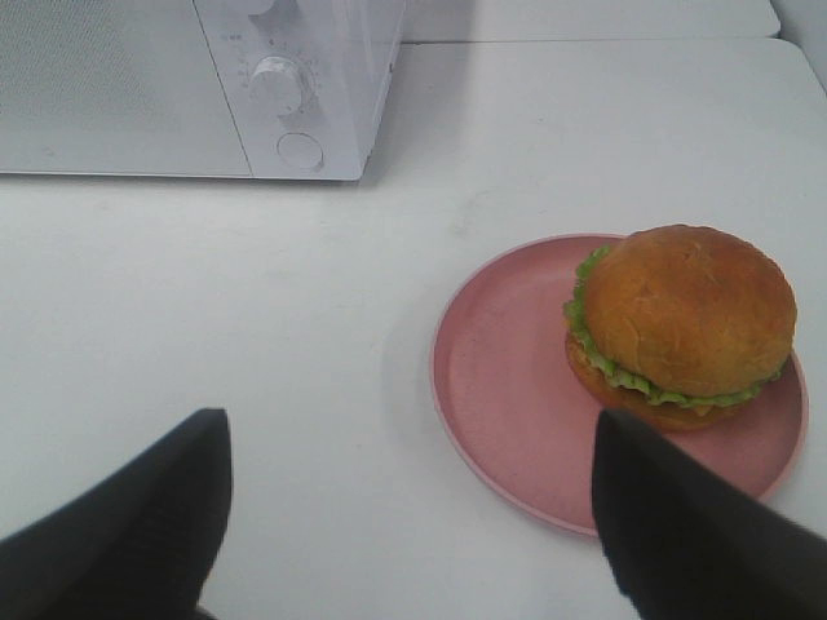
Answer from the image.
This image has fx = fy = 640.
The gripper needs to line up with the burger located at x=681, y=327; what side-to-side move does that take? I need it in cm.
Should be 13.3 cm right.
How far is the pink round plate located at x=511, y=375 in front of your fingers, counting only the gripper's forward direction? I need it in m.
Close to 0.259 m.
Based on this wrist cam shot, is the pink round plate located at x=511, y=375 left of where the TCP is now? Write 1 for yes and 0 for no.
0
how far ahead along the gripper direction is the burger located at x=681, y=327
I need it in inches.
It's 7.2 in.
